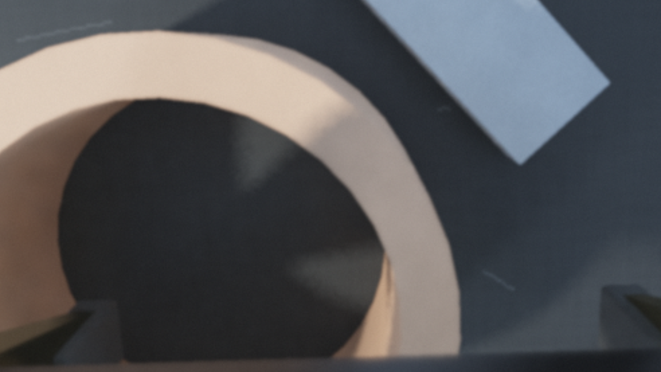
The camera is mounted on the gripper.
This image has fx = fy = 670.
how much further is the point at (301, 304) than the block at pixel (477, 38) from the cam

0.026 m

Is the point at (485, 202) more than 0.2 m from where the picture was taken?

No

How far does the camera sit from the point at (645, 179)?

0.150 m

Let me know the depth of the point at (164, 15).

0.146 m

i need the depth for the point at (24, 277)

0.141 m

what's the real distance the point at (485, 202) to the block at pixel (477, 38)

0.039 m

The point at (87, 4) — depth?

0.146 m

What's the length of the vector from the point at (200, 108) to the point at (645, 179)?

0.102 m

